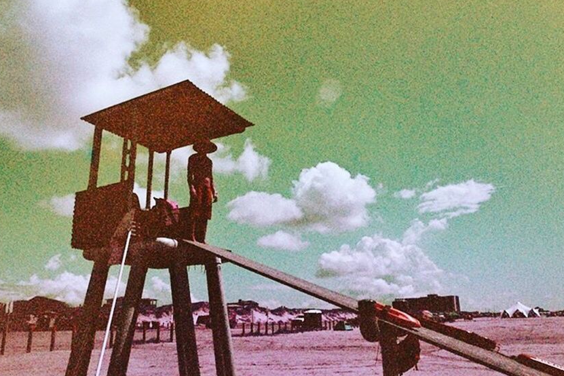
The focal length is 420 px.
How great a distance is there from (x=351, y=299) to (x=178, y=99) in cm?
576

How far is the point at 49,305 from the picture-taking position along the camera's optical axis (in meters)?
64.3

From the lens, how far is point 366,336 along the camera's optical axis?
4.28 metres

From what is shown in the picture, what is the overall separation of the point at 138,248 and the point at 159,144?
4.21 m

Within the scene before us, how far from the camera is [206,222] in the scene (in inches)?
377

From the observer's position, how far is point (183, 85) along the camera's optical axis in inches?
332

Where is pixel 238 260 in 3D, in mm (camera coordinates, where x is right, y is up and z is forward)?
(-735, -1226, 6983)

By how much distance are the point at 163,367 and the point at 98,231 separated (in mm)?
14689

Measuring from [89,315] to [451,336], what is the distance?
7.27 m

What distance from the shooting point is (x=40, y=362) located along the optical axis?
2205 cm

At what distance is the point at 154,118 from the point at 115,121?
0.92 m

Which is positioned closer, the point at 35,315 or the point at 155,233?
the point at 155,233

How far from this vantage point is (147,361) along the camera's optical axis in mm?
23606

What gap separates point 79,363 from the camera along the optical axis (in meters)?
8.23

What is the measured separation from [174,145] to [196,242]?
162 inches

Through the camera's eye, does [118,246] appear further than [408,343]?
Yes

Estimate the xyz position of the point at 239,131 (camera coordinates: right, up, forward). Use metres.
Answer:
(-1.06, 1.40, 10.25)

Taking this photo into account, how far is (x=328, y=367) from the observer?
18.6 m

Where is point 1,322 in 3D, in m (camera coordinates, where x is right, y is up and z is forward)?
(-29.17, -14.00, 42.67)

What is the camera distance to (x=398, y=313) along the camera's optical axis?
4360mm

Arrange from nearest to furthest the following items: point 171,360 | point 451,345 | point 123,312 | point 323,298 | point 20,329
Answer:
point 451,345, point 323,298, point 123,312, point 171,360, point 20,329

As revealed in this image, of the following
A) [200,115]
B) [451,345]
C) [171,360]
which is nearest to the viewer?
[451,345]

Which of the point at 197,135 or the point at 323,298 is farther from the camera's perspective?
the point at 197,135
